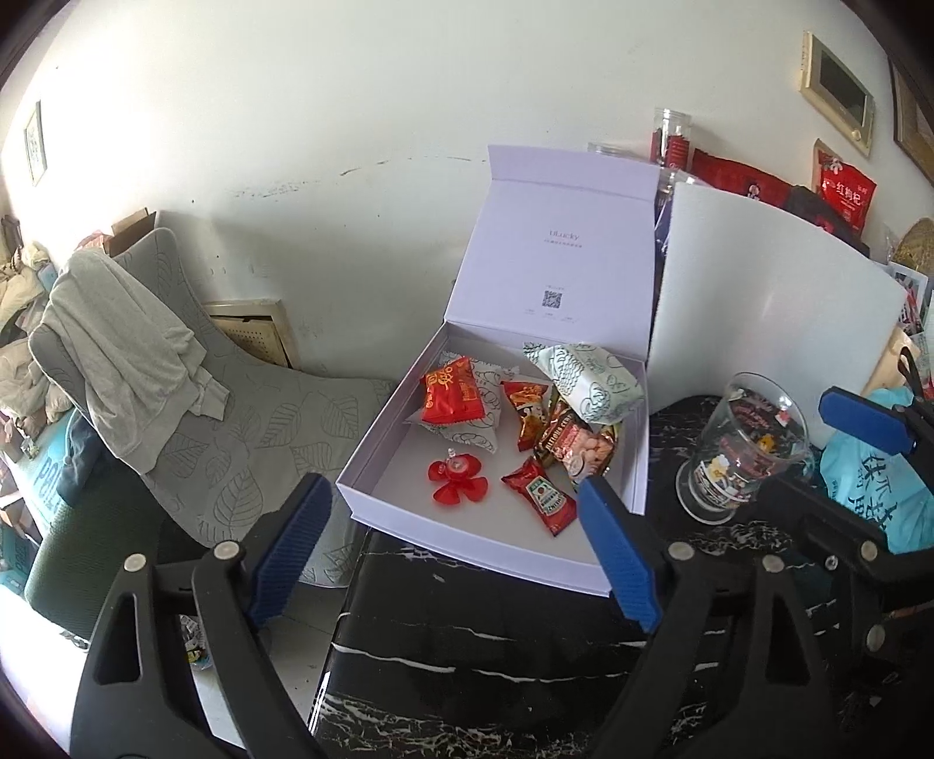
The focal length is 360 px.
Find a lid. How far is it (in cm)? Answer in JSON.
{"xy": [559, 259], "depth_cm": 38.4}
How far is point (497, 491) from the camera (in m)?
0.300
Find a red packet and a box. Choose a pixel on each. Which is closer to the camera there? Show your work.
Red packet: pixel (452, 399), depth ~ 30.7 cm
Box: pixel (565, 230), depth ~ 39.4 cm
Compare the depths: 30.7 < 39.4
Answer: red packet
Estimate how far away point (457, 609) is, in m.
0.229
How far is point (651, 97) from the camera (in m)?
0.360
